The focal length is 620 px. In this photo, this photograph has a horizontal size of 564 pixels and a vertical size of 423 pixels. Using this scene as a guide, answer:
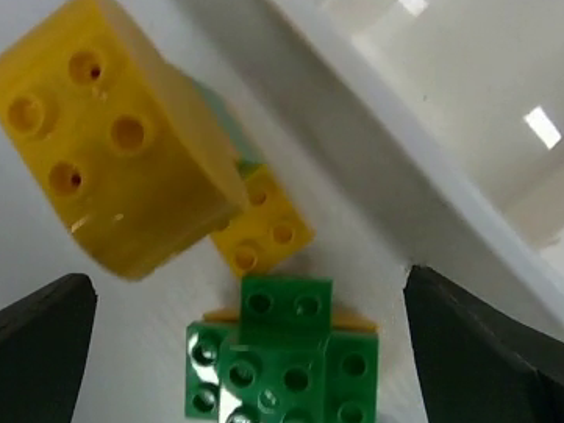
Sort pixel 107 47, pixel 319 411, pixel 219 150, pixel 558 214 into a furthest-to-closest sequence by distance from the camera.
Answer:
1. pixel 558 214
2. pixel 319 411
3. pixel 219 150
4. pixel 107 47

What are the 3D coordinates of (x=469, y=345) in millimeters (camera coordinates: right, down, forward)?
(31, 22, 104)

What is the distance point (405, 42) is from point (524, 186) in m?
0.067

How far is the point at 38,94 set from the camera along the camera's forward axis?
123 mm

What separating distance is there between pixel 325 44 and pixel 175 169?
0.122 meters

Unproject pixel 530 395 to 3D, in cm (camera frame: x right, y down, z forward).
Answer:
(3.2, 2.4, 8.0)

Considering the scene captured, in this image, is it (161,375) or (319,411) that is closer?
(319,411)

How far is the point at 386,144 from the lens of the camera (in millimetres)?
230

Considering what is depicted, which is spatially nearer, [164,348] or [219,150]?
[219,150]

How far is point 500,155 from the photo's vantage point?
22.1 cm

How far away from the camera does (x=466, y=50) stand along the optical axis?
221mm

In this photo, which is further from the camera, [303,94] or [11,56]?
[303,94]

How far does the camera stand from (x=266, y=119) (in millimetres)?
235

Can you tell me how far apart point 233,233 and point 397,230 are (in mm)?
61

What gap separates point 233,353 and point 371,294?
0.069 m

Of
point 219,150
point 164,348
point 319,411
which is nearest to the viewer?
point 219,150

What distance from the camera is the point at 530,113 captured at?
21.9 centimetres

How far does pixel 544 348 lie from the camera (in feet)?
0.309

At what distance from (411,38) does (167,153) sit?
0.433ft

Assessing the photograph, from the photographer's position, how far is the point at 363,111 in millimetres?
230

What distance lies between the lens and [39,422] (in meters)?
0.116

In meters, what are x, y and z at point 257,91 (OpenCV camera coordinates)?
(-0.010, -0.046, 0.235)
